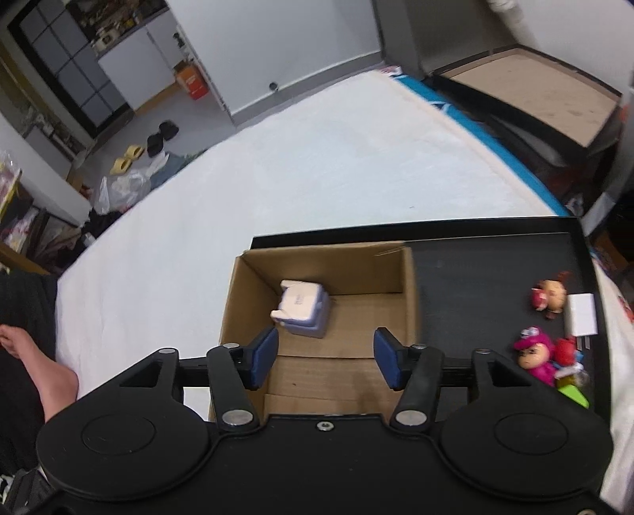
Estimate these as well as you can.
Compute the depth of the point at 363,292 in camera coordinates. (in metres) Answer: That's 0.306 m.
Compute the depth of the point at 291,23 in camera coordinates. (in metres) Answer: That's 1.057 m.
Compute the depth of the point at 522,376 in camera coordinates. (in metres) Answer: That's 0.068 m.
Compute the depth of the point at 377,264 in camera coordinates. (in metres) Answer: That's 0.252 m.
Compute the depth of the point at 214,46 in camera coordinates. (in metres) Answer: That's 1.025 m.
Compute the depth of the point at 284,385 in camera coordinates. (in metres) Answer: That's 0.292 m.
